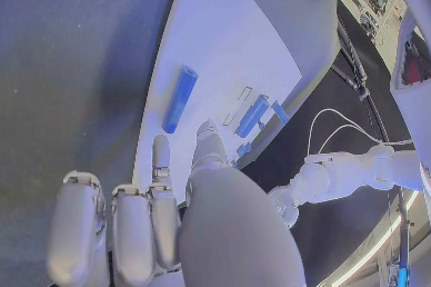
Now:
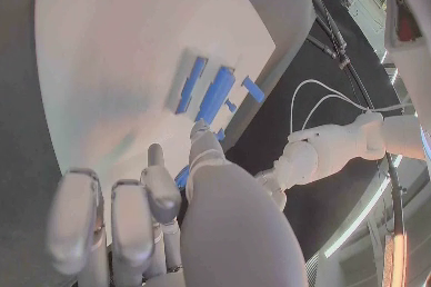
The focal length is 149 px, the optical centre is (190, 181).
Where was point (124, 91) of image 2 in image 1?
[196, 101]
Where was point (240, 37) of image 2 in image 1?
[274, 71]
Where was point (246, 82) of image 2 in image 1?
[274, 106]
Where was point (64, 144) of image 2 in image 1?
[149, 126]
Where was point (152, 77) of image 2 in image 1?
[214, 94]
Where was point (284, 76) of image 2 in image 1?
[308, 101]
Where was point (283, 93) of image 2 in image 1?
[305, 118]
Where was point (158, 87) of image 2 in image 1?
[215, 102]
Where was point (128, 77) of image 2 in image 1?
[201, 91]
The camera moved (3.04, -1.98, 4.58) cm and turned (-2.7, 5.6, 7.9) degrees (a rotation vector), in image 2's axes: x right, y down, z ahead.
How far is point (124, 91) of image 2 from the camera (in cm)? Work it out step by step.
In image 1: (196, 101)
Lens distortion: too large to triangulate
Depth by eye ≈ 9.6 cm
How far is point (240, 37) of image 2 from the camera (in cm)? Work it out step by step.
In image 1: (274, 71)
Lens distortion: too large to triangulate
Depth by eye ≈ 14.3 cm
